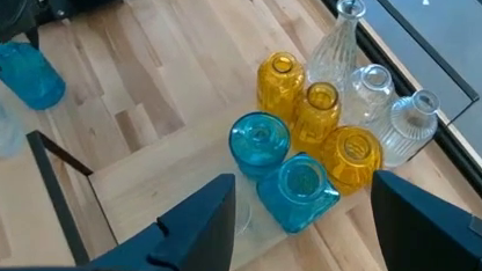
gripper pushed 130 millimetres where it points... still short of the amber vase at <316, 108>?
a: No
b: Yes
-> b: Yes
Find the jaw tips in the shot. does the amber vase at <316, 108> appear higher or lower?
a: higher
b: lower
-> a: higher
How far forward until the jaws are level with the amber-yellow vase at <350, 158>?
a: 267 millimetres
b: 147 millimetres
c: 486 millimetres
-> a: 267 millimetres
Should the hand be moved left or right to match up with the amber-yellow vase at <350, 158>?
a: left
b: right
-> b: right
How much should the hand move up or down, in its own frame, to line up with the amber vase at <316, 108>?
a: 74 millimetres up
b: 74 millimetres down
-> b: 74 millimetres down
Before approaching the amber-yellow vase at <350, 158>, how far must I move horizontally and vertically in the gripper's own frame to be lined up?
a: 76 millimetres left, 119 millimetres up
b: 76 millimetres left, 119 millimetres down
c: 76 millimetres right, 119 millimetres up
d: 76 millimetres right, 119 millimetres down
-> d: 76 millimetres right, 119 millimetres down
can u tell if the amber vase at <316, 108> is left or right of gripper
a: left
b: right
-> b: right
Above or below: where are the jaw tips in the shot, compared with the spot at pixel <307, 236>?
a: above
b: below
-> a: above
